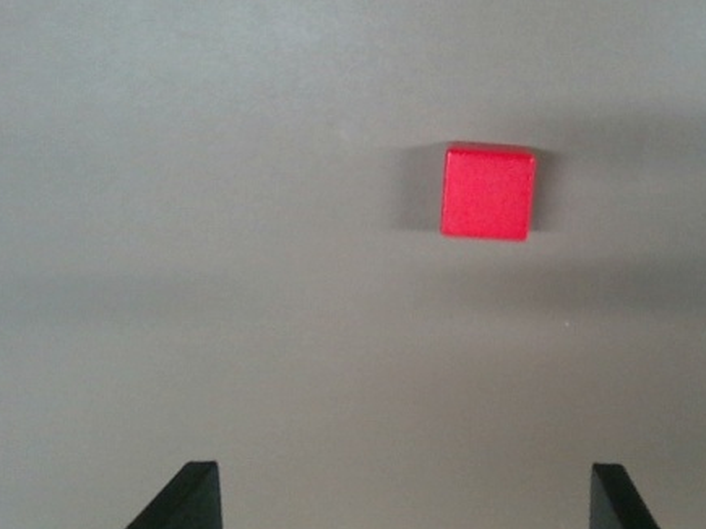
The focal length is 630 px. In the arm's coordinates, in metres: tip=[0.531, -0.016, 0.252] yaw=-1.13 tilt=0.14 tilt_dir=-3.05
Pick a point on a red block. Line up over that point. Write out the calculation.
Red block: pixel (490, 177)
Where the gripper would land: (450, 271)
Gap right in the picture ≈ 0.026 m
Gap up in the picture ≈ 0.066 m
Picture right, in the arm's axes = (cos(yaw), sin(yaw)) = (cos(-1.13), sin(-1.13)) = (0.427, -0.904)
Picture up, in the arm's axes = (-sin(yaw), cos(yaw)) = (0.904, 0.427)
Move = gap right · picture right + gap up · picture up = 0.026 · (0.427, -0.904) + 0.066 · (0.904, 0.427) = (0.071, 0.005) m
Target = tip + move = (0.531, -0.016) + (0.071, 0.005) = (0.602, -0.011) m
Distance to move = √(0.071² + 0.005²) = 0.071 m
Already lined up (within 0.02 m)? 0.071 ≥ 0.02, so no
